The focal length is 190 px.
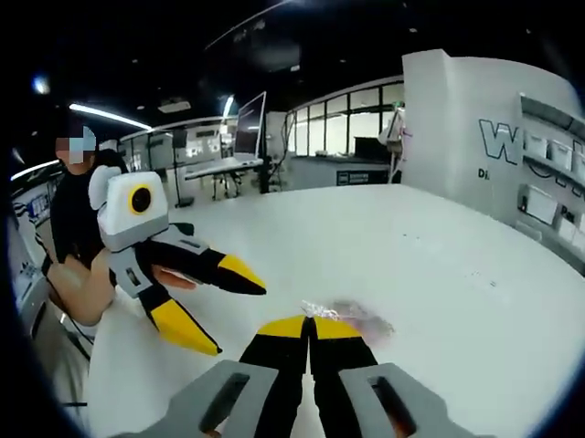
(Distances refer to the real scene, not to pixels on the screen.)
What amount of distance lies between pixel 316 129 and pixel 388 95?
7.793ft

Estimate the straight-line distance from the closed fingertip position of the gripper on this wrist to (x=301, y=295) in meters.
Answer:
0.12

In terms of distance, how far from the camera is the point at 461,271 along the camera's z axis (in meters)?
0.27

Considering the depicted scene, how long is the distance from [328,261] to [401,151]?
8.565 feet

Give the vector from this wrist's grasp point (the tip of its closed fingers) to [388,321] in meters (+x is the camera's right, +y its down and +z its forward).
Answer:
(0.087, 0.055, 0.067)

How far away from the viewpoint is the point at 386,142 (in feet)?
7.57

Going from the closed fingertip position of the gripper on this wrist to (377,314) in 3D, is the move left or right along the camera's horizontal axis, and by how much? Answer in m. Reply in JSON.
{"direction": "right", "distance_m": 0.077}

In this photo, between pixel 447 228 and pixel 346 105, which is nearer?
pixel 447 228

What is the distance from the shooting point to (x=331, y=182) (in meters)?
2.40

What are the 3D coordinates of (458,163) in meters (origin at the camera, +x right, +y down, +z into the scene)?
(1.969, -0.831, 1.789)

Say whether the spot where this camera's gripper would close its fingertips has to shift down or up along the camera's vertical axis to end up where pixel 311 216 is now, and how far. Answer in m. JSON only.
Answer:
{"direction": "up", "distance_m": 0.086}

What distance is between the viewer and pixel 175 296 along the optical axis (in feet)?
0.71

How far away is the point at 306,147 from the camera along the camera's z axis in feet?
17.42

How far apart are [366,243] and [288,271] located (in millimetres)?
175

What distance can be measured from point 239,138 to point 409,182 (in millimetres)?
2486

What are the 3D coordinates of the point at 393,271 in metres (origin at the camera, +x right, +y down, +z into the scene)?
(0.145, 0.070, 0.286)

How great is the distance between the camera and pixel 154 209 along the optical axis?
0.14 meters

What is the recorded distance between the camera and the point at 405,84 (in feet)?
6.46

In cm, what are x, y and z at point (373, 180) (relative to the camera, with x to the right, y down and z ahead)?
(97.5, -68.4, 255.5)

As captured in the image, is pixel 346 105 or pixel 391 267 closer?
pixel 391 267

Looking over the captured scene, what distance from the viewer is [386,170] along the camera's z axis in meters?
2.61

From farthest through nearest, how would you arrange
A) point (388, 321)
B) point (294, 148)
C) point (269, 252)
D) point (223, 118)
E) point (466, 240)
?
point (294, 148)
point (223, 118)
point (466, 240)
point (269, 252)
point (388, 321)

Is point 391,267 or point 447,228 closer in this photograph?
point 391,267

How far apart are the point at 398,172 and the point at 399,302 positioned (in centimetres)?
281.0

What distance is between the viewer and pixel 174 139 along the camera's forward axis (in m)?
2.72

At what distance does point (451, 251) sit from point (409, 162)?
8.389 ft

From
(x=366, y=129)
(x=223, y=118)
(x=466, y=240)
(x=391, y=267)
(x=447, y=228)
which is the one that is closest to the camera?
(x=391, y=267)
